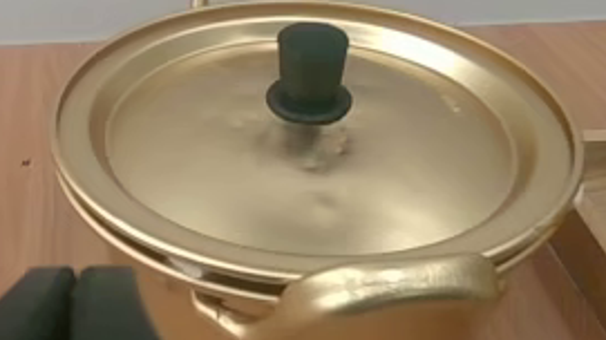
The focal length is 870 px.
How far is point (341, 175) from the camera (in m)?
0.260
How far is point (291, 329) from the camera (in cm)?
21.4
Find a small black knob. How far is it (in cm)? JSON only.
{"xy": [309, 97], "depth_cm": 28.0}
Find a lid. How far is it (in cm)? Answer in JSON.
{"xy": [260, 142], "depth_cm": 27.4}
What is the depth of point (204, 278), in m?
0.229
